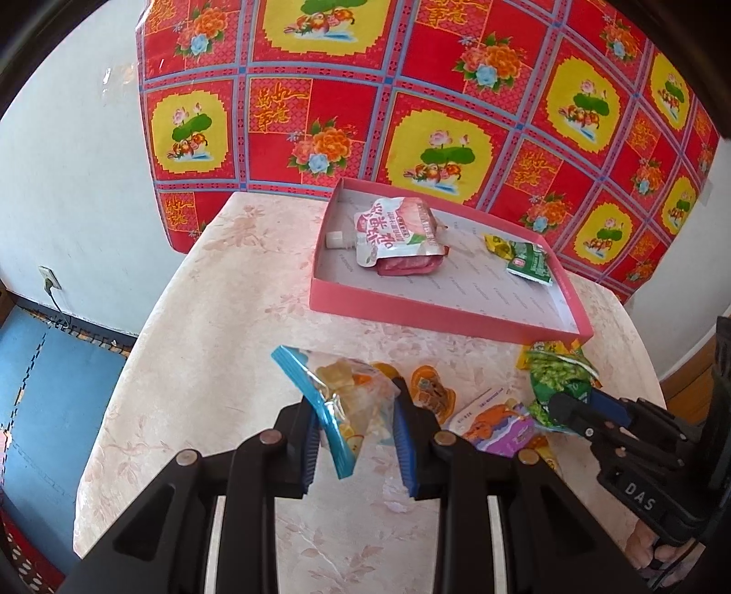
For the small green packet at pixel (x=530, y=265) versus the blue zip strip at pixel (x=323, y=410), closer to the camera is the blue zip strip.
Measured from the camera, the farther of the pink pouch at pixel (x=393, y=229) and the spot at pixel (x=373, y=198) is the spot at pixel (x=373, y=198).
As the crow flies, the blue zip strip at pixel (x=323, y=410) to the small green packet at pixel (x=530, y=265) is 0.285 metres.
Between the spot at pixel (x=365, y=198) and the spot at pixel (x=492, y=311), the one more in the foreground is the spot at pixel (x=492, y=311).
Given the spot at pixel (x=450, y=251) and the spot at pixel (x=161, y=228), the farther one from the lens is the spot at pixel (x=161, y=228).
